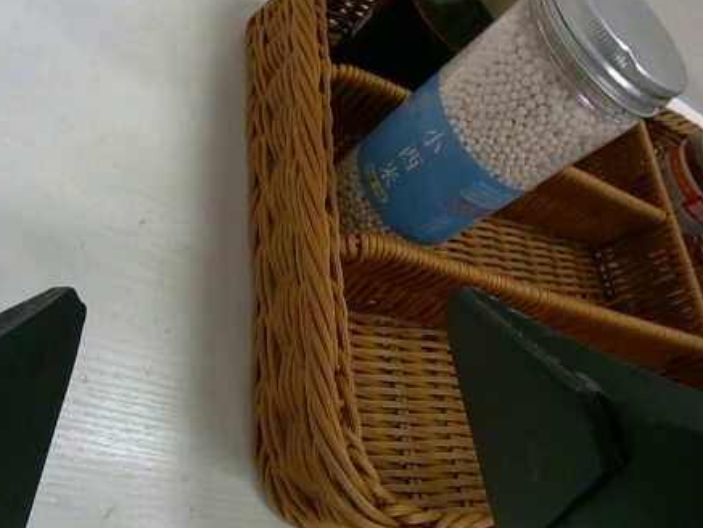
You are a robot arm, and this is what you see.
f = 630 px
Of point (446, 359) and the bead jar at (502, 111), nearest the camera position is the bead jar at (502, 111).
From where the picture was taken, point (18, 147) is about 0.23 metres away.
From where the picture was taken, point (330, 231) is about 0.23 metres away.
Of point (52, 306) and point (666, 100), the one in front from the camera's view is point (52, 306).
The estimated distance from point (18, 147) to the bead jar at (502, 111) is 0.18 metres.
